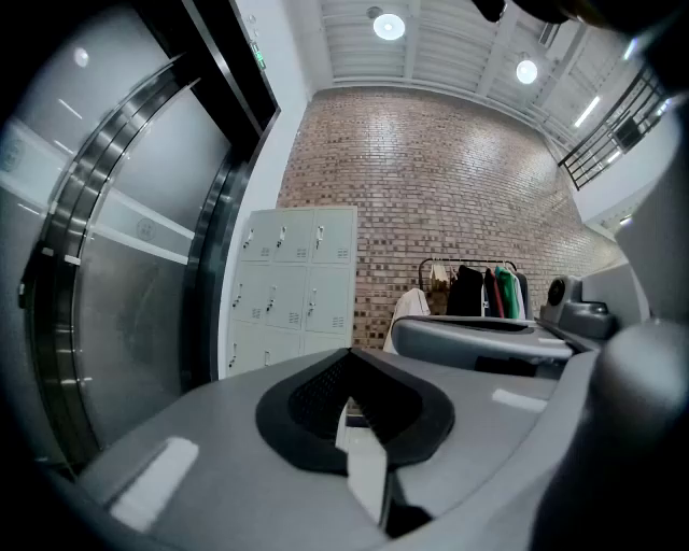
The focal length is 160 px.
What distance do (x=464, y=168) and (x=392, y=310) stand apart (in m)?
2.05

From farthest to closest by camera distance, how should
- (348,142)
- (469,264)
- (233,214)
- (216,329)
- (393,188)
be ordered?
(348,142) → (393,188) → (469,264) → (233,214) → (216,329)

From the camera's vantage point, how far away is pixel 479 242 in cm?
140.3

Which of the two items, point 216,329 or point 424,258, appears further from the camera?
point 424,258

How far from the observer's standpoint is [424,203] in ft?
5.05

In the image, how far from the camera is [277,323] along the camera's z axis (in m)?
1.01

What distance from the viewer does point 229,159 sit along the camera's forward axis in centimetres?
110.7

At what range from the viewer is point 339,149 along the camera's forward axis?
1805mm

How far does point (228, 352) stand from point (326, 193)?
175.0 centimetres

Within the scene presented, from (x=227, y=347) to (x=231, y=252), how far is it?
71.6 cm

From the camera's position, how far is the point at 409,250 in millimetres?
1453

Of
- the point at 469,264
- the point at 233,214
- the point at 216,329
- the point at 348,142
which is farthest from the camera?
the point at 348,142

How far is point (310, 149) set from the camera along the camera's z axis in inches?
72.98

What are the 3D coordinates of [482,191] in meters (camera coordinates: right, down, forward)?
(1.703, -1.025, 1.523)

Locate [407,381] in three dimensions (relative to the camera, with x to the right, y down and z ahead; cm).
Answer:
(2.9, 5.0, 6.4)

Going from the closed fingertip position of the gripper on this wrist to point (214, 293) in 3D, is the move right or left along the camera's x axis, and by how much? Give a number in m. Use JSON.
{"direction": "left", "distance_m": 0.887}

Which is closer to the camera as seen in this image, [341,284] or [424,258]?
[341,284]

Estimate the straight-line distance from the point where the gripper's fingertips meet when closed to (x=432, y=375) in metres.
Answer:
0.06

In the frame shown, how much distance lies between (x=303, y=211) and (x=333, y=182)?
30.86 inches

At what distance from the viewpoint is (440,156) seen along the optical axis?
166.6 centimetres

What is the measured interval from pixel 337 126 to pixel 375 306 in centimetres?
256.3

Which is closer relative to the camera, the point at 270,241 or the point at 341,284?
the point at 341,284

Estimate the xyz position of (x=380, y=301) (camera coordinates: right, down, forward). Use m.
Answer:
(0.308, 0.247, 1.381)

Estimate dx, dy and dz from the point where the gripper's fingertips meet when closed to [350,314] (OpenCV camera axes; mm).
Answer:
(24, 201, 871)

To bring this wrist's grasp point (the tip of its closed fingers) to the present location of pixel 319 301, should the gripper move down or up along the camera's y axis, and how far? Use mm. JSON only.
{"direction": "down", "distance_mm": 127}

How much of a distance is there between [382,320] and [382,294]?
0.22m

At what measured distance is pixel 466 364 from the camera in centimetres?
6.2
